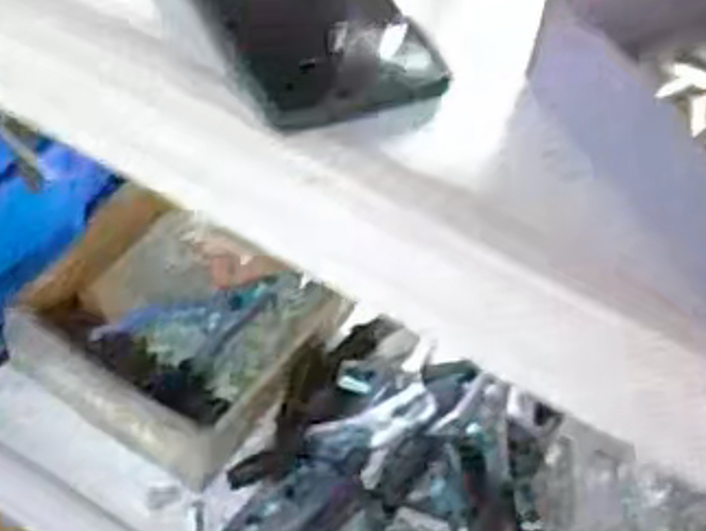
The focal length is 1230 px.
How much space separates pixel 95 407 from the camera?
884 millimetres

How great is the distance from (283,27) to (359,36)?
1.33 inches

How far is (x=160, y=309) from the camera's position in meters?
0.94

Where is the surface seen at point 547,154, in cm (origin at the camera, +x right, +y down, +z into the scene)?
(7.0, -4.1, 45.4)

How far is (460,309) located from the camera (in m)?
0.48

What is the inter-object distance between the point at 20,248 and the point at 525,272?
483 mm

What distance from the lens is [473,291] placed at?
47.7 centimetres

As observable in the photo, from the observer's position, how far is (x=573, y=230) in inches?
17.93

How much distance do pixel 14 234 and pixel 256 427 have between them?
0.22m

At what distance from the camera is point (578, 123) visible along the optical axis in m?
0.45

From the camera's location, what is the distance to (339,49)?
49.4 centimetres

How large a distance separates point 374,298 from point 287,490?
373 millimetres

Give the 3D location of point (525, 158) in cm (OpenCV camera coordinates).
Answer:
(6.3, -4.0, 45.9)

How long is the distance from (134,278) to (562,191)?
1.754 ft

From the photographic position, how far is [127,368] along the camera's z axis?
924mm

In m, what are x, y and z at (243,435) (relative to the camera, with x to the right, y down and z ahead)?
(-0.078, 0.119, 0.866)

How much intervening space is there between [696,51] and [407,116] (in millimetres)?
118

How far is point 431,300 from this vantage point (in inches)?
19.10
